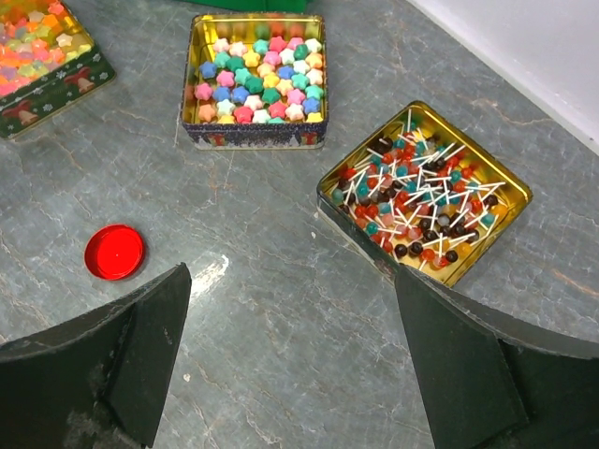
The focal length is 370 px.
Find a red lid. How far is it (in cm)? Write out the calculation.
Location: (115, 252)
Endpoints: (84, 252), (143, 252)
Span in pixels = 143 - 84 = 59 px
Real span ≈ 6.8 cm
Distance from the camera = focal length · real span / span in pixels = 370 · 6.8 / 59 = 42.6 cm
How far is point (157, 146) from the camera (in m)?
0.47
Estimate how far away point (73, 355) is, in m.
0.07
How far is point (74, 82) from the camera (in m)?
0.47
